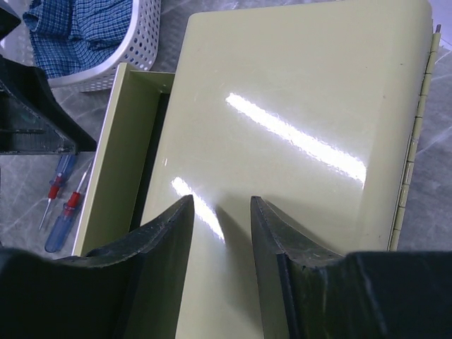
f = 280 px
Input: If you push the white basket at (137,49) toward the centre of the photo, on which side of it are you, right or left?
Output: left
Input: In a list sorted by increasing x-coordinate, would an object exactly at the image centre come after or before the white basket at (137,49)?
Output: after
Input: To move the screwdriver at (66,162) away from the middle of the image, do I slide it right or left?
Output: left
